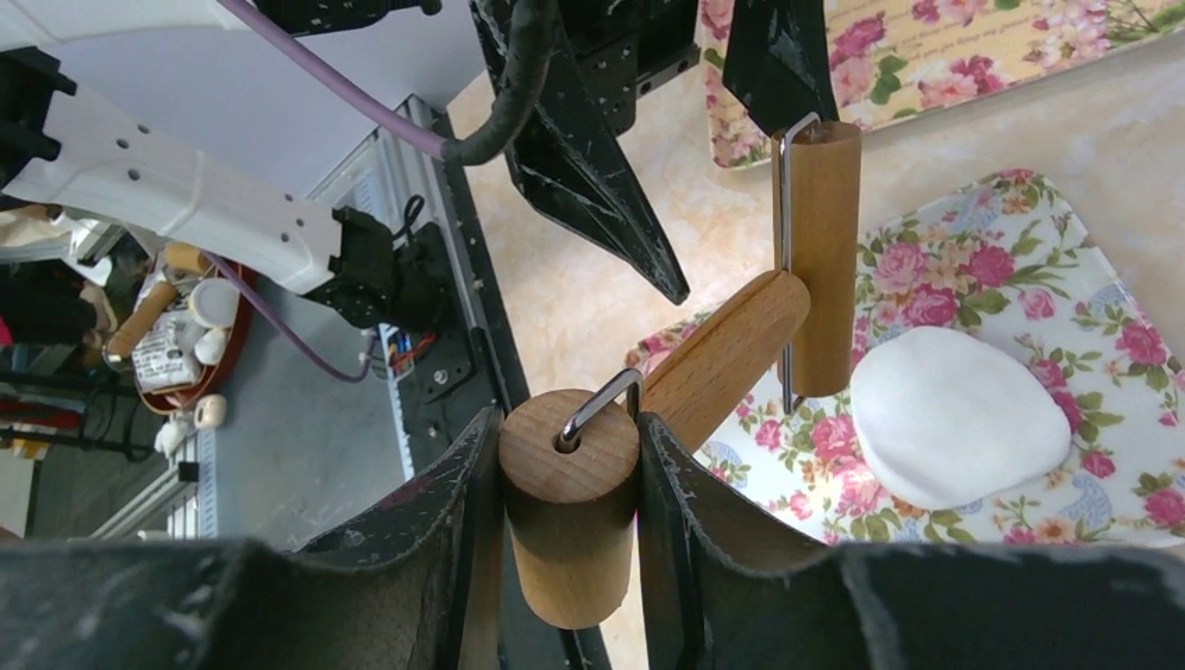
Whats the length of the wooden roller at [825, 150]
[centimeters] About 10.5 centimeters
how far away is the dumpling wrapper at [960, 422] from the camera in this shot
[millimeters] About 341 millimeters
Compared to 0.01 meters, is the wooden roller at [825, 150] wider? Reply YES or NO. YES
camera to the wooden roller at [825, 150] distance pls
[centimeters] About 20.6 centimeters
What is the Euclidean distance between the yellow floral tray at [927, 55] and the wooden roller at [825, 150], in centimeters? About 28.7 centimeters
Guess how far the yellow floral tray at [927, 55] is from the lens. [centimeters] About 41.2 centimeters
